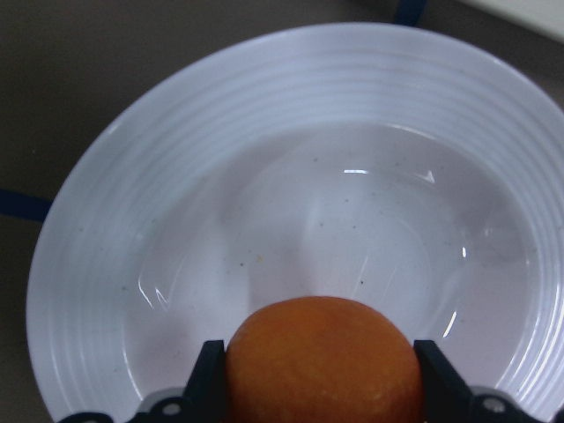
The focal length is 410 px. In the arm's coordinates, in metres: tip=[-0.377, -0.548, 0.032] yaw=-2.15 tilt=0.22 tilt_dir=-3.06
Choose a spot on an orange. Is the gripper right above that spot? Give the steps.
Orange: pixel (322, 361)
Going straight down, the gripper lands at: (306, 329)
Gap right in the image ≈ -0.005 m (as if seen from straight overhead; perspective puts the point's pixel right of the landing spot)
Gap up in the image ≈ 0.023 m (as if seen from straight overhead; perspective puts the point's pixel below the landing spot)
Image right, in the arm's axes = (cos(yaw), sin(yaw)) = (cos(-2.15), sin(-2.15)) = (-0.547, -0.837)
Image up, in the arm's axes = (-sin(yaw), cos(yaw)) = (0.837, -0.547)
Move = gap right × image right + gap up × image up = -0.005 × (-0.547, -0.837) + 0.023 × (0.837, -0.547) = (0.022, -0.008) m
Goal = tip + move = (-0.377, -0.548) + (0.022, -0.008) = (-0.355, -0.556) m
Length of the move = √(0.022² + (-0.008)²) = 0.023 m
Lined up (within 0.02 m)? 0.023 ≥ 0.02, so no
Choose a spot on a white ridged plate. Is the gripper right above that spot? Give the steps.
White ridged plate: pixel (107, 265)
Going straight down, the gripper lands at: (306, 329)
Gap right in the image ≈ -0.074 m
Gap up in the image ≈ 0.044 m
Image right, in the arm's axes = (cos(yaw), sin(yaw)) = (cos(-2.15), sin(-2.15)) = (-0.547, -0.837)
Image up, in the arm's axes = (-sin(yaw), cos(yaw)) = (0.837, -0.547)
Move = gap right × image right + gap up × image up = -0.074 × (-0.547, -0.837) + 0.044 × (0.837, -0.547) = (0.077, 0.038) m
Goal = tip + move = (-0.377, -0.548) + (0.077, 0.038) = (-0.300, -0.510) m
Length of the move = √(0.077² + 0.038²) = 0.086 m
Lined up (within 0.02 m)? 0.086 ≥ 0.02, so no
